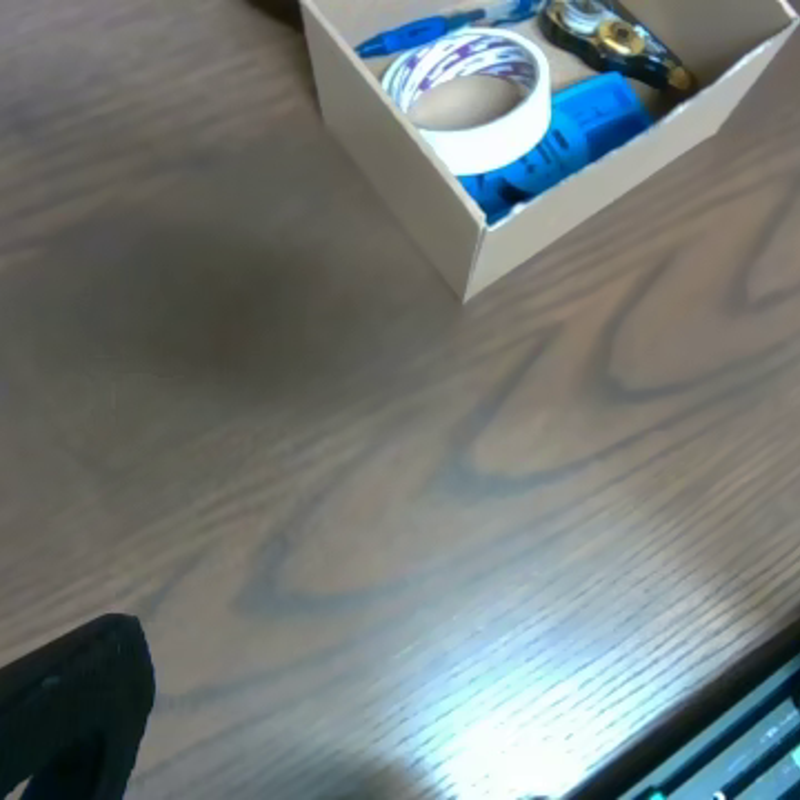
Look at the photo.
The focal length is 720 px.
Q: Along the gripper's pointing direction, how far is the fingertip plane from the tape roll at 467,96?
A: Looks like 38.0 cm.
